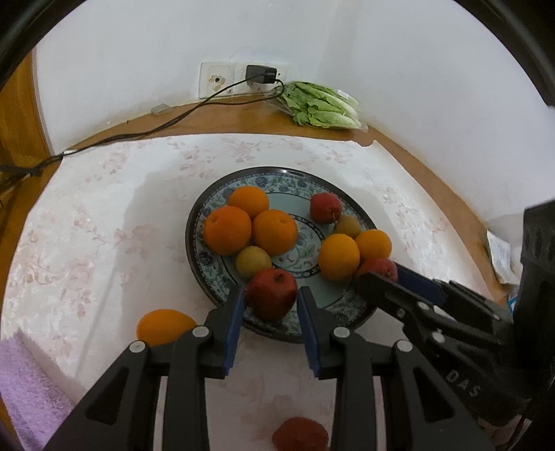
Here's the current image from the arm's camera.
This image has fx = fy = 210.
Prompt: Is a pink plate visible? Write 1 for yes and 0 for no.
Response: 0

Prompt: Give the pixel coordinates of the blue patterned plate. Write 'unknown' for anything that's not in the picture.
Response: (201,211)

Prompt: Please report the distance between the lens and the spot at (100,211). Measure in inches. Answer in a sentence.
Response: The distance between the lens and the spot at (100,211) is 6.4 in.

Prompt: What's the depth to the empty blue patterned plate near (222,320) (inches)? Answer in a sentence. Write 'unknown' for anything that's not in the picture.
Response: unknown

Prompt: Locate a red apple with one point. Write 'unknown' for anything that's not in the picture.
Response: (325,208)

